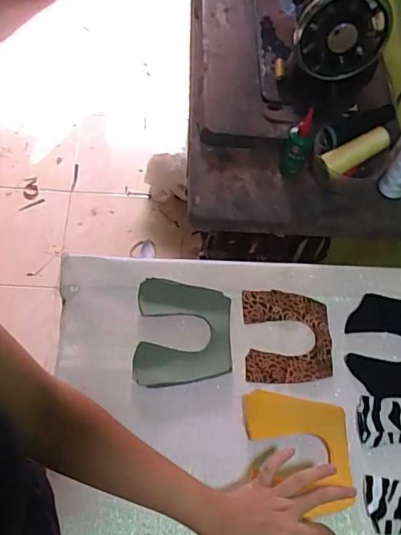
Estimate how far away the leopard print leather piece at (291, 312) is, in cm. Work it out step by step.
Edges: (283, 292), (283, 384)
Real span ≈ 13.1 cm
Apparent span = 384 - 292 = 92 px
Focal length ≈ 480 px
Distance = focal length × real span / apparent span = 480 × 13.1 / 92 = 68.3 cm
